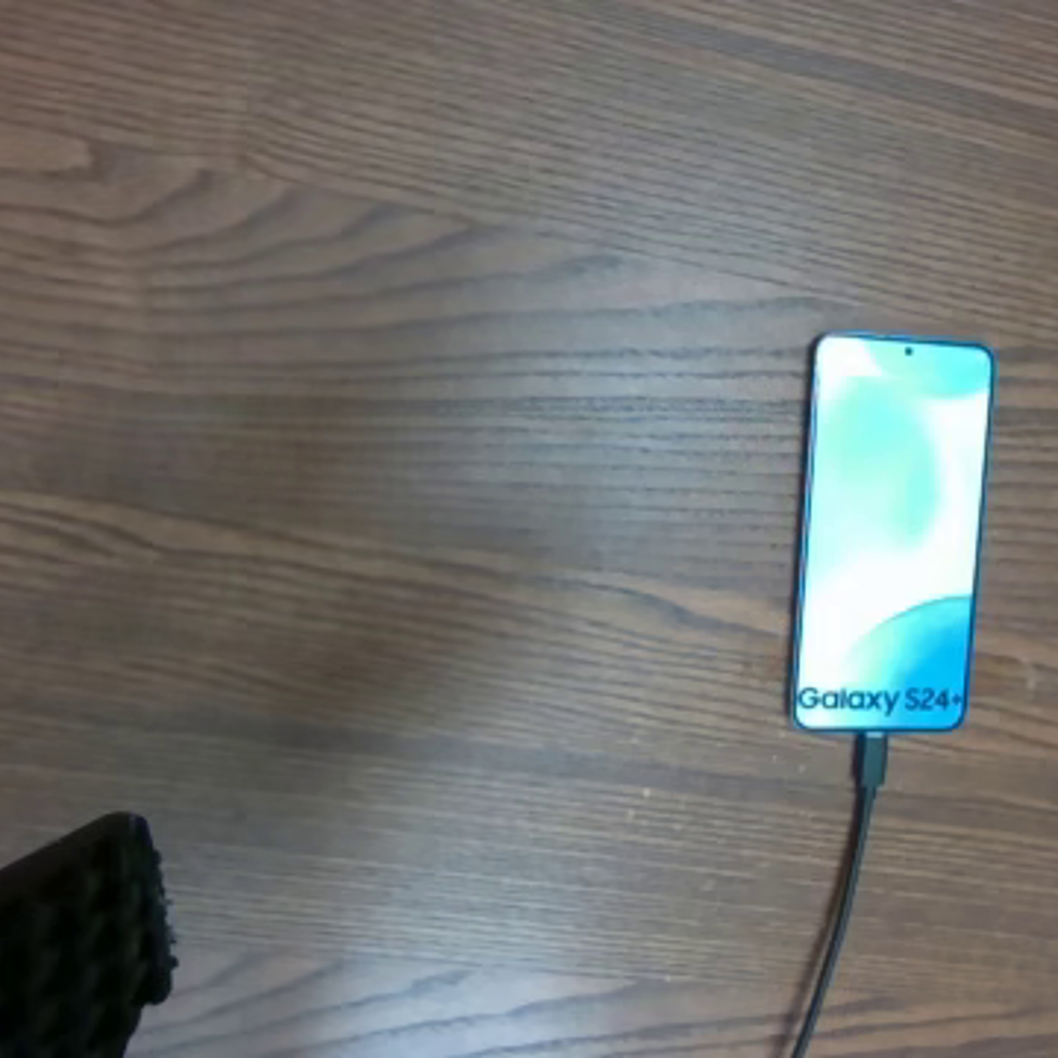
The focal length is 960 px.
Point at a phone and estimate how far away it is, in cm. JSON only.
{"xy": [889, 530], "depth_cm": 37.8}
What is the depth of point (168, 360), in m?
0.34
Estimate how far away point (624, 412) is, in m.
0.36
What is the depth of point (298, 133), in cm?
33.5
